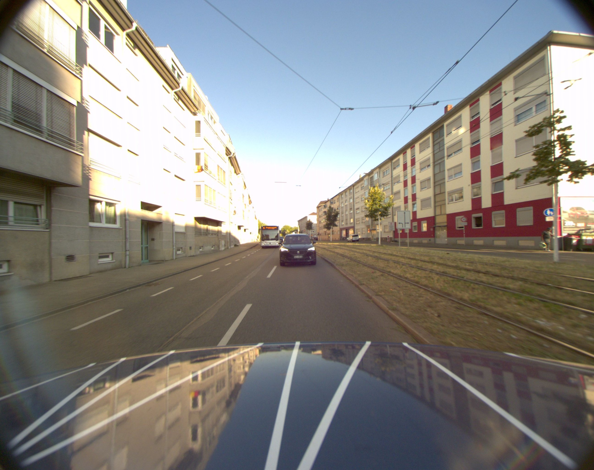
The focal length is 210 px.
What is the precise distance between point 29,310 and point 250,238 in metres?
55.3

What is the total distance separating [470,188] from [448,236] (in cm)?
607

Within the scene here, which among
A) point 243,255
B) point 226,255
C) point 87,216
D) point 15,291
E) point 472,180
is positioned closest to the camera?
point 15,291

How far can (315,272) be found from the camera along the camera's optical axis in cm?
898

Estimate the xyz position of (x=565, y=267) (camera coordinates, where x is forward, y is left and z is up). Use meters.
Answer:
(7.56, -9.68, -1.11)

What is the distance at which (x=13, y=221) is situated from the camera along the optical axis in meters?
6.59

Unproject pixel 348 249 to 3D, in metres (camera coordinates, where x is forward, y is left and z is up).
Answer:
(17.95, -4.31, -1.01)

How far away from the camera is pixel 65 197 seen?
771 centimetres

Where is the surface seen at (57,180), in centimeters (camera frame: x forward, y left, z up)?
(668, 770, 181)

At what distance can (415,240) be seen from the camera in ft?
106

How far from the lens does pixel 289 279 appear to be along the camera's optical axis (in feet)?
25.8

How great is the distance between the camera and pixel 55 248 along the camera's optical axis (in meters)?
7.36

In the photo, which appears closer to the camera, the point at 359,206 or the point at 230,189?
the point at 230,189

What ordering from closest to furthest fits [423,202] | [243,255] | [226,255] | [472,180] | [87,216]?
[87,216] → [226,255] → [243,255] → [472,180] → [423,202]

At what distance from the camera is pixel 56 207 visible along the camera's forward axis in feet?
24.3

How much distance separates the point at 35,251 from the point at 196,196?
11.3 m

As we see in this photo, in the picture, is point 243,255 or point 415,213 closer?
point 243,255

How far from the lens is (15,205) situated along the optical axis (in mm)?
6455

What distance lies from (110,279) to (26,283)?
2.04 metres

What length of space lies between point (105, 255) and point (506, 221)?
1156 inches

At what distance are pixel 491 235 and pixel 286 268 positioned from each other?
71.9 ft

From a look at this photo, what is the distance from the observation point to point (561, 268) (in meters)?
7.47

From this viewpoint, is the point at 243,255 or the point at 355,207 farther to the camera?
the point at 355,207
